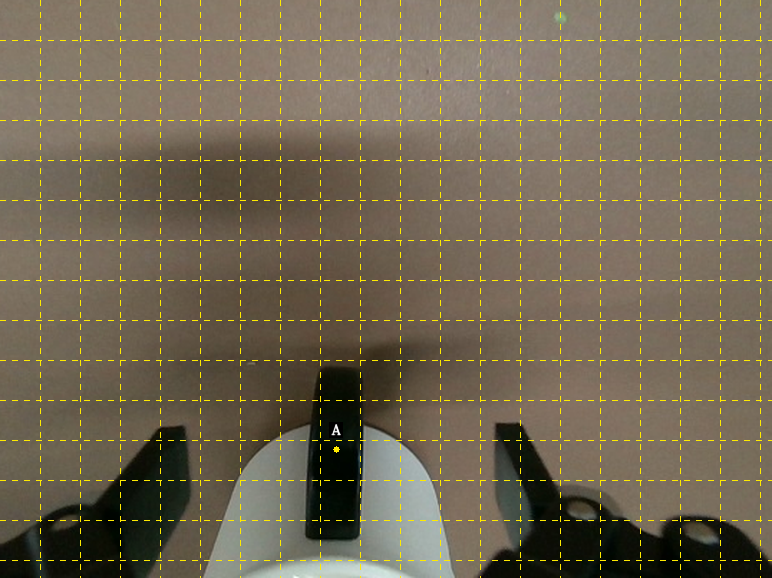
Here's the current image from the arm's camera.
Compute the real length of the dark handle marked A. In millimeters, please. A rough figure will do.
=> 53
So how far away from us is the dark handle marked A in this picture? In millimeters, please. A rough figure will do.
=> 165
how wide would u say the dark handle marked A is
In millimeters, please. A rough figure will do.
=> 16
